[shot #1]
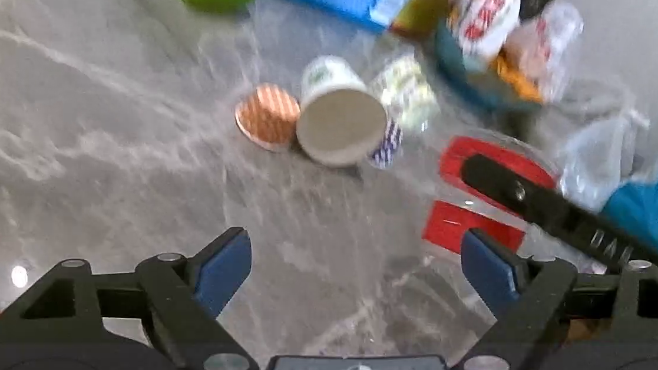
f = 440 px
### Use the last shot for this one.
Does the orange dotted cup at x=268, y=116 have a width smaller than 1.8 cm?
No

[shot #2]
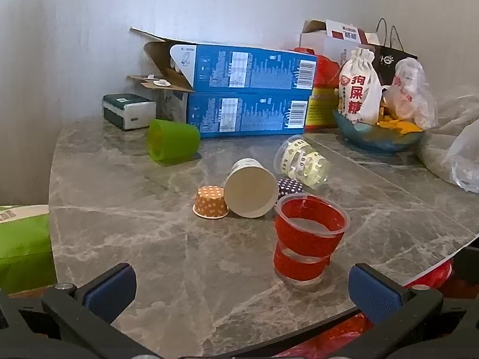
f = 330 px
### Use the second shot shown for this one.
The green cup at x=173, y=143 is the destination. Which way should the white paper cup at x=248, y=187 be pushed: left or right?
Left

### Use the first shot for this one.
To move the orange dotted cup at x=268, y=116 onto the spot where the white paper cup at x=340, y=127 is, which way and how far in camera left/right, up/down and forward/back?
5.3 cm right, 0.8 cm down and 2.3 cm forward

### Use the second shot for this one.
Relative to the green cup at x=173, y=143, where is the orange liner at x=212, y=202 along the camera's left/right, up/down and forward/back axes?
8.2 cm right, 10.1 cm down and 14.8 cm back

